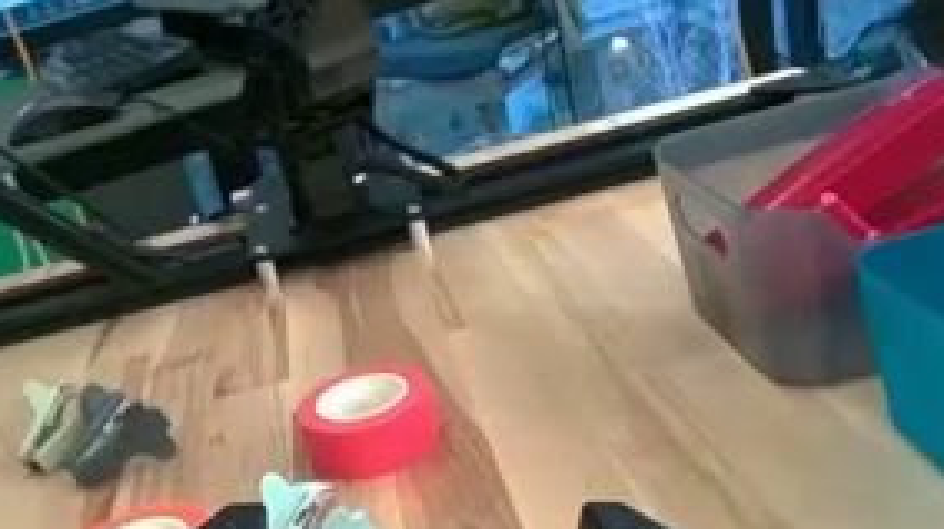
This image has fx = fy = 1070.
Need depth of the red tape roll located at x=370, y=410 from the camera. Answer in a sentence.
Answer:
Seen from the camera, the red tape roll located at x=370, y=410 lies at a depth of 491 mm.
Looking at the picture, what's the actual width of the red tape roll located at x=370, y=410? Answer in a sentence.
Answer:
To fit around the red tape roll located at x=370, y=410, the fingers should spread 61 mm.
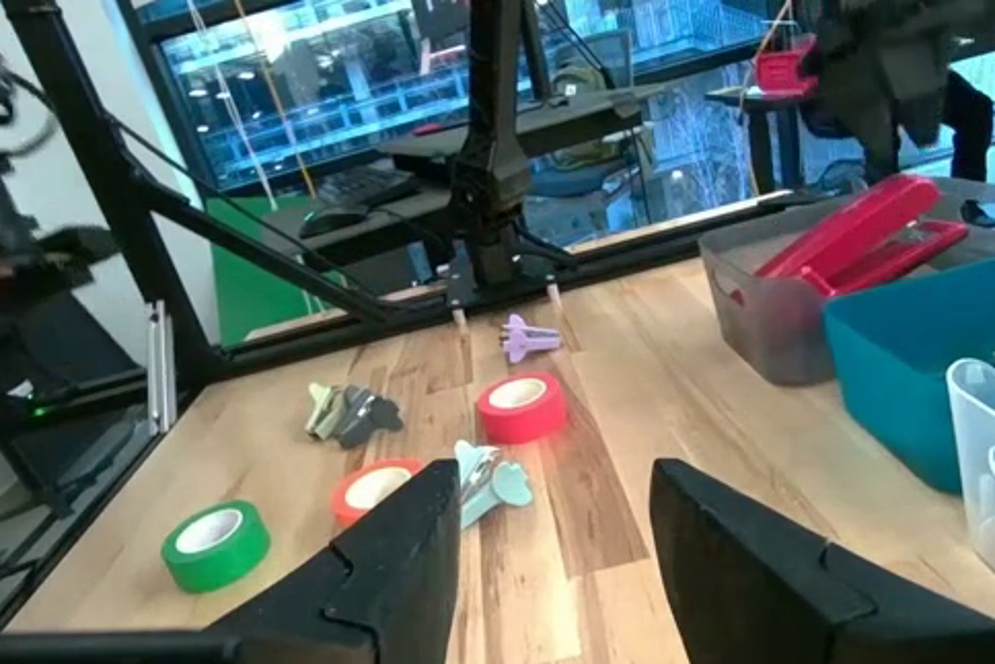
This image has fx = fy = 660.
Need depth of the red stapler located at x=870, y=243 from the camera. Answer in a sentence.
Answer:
Seen from the camera, the red stapler located at x=870, y=243 lies at a depth of 476 mm.
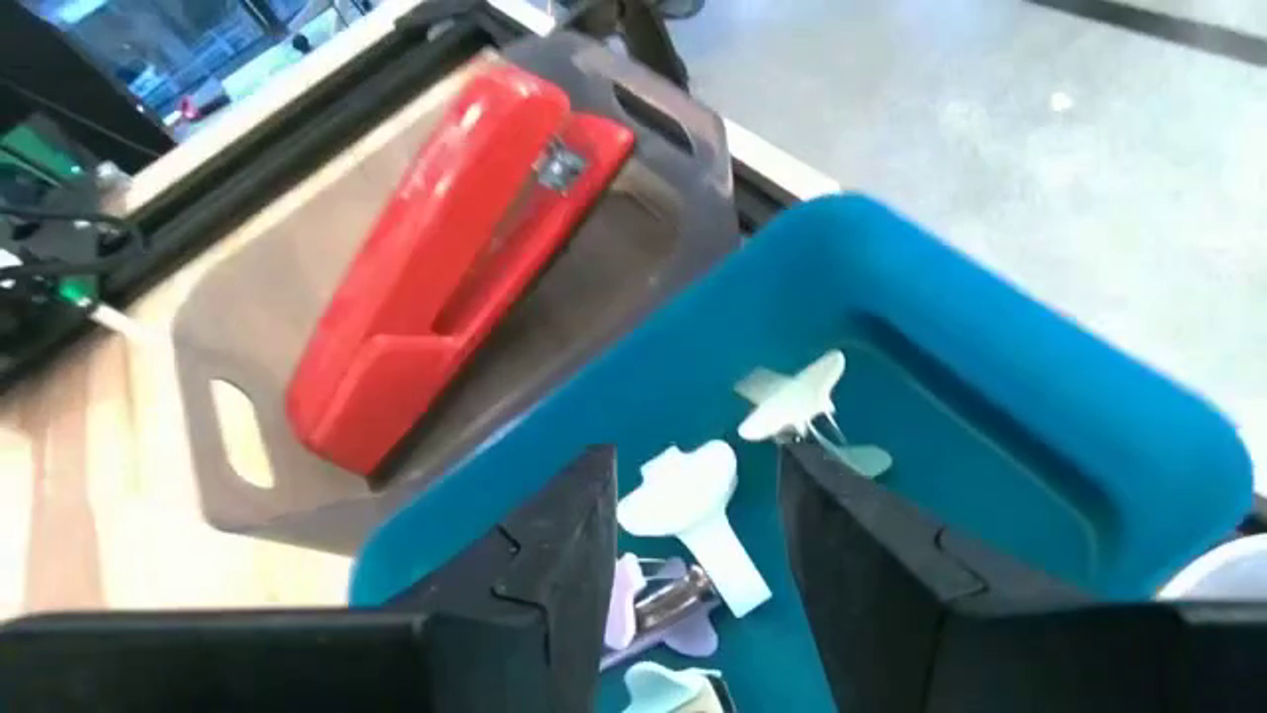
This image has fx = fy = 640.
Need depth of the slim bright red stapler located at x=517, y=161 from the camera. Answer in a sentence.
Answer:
Seen from the camera, the slim bright red stapler located at x=517, y=161 lies at a depth of 240 mm.
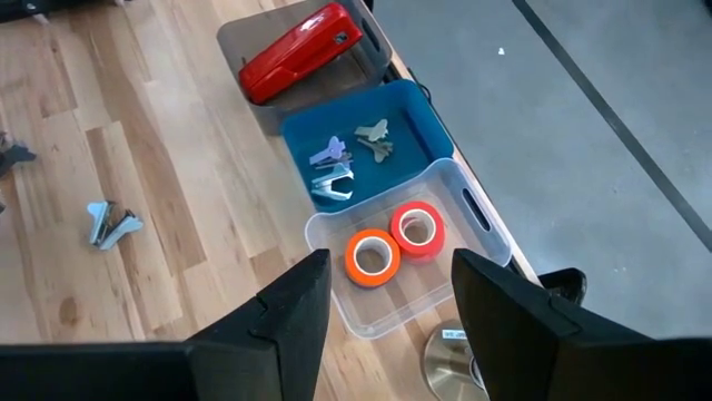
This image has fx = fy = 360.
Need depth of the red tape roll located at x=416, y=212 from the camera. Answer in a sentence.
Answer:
Seen from the camera, the red tape roll located at x=416, y=212 lies at a depth of 421 mm.
